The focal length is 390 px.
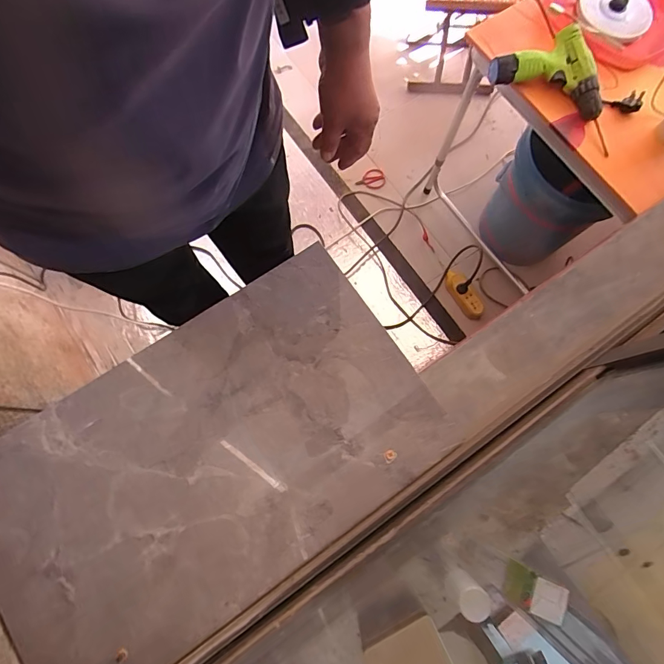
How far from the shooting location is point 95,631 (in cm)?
46.3

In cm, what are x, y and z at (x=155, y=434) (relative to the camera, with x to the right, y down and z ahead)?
(-24.0, 14.0, 53.1)

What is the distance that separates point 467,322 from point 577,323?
0.624m

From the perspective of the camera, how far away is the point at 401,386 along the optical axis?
55.1cm

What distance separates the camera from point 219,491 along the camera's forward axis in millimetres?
512

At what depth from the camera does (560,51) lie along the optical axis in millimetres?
796

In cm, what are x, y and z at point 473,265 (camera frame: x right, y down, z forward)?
(44.0, -20.6, 120.3)

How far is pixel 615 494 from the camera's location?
1.030m

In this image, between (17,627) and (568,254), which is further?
(568,254)

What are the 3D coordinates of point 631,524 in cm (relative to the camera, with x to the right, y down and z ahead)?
(82.5, 53.1, 103.6)

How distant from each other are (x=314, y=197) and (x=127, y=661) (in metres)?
1.249

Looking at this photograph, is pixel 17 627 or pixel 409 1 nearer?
pixel 17 627

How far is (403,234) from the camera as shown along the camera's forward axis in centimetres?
132.3

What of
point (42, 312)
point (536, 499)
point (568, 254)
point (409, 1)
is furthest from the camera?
point (409, 1)

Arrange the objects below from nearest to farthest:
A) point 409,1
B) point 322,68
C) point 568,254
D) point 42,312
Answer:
1. point 322,68
2. point 42,312
3. point 568,254
4. point 409,1

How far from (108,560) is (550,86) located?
110.4cm

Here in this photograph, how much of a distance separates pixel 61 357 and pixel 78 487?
66.6 cm

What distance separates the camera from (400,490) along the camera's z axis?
0.508 metres

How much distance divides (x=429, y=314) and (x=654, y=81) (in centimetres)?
72.1

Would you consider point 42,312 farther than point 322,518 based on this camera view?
Yes

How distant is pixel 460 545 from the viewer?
1.661ft

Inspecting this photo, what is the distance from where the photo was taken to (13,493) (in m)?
0.509

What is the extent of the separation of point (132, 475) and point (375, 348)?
370 mm
